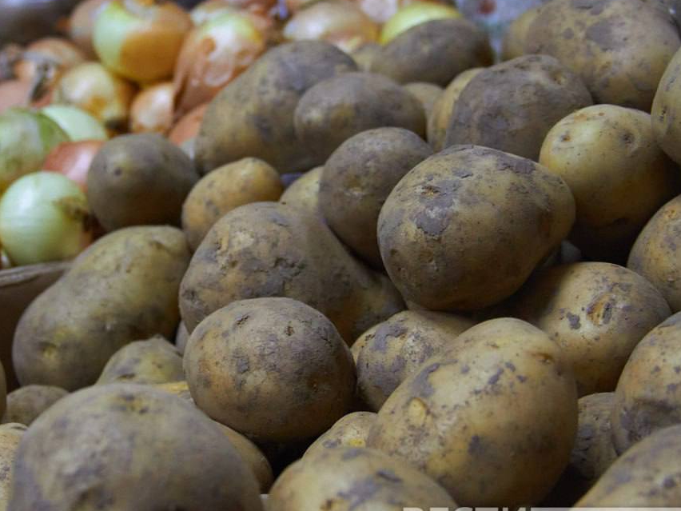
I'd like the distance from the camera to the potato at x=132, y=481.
48.4 cm
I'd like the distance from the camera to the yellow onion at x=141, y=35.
96.6 cm
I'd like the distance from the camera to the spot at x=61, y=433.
49.3 cm
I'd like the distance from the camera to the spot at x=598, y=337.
56.6 cm
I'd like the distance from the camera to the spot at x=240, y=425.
56.8 cm
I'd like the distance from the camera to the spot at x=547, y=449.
51.3 cm
